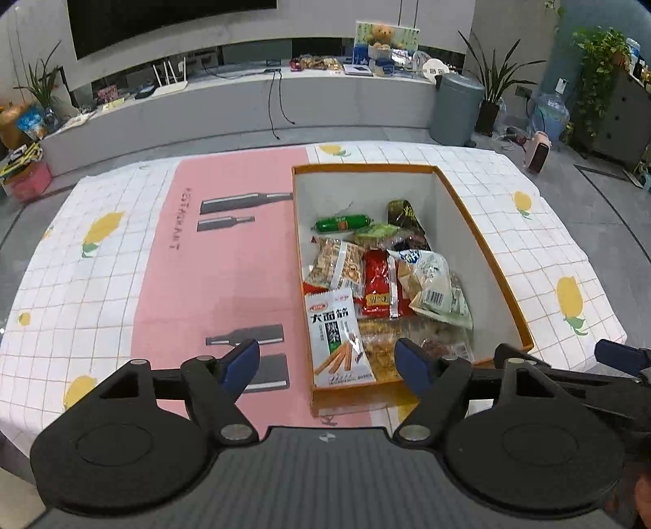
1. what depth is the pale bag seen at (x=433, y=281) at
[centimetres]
30.0 cm
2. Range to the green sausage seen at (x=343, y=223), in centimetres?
41.4 cm
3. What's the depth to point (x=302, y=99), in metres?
1.347 m
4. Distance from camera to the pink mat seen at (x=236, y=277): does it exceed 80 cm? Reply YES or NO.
NO
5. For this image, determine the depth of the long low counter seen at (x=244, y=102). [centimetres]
131.3 cm
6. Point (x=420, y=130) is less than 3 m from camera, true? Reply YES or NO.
YES
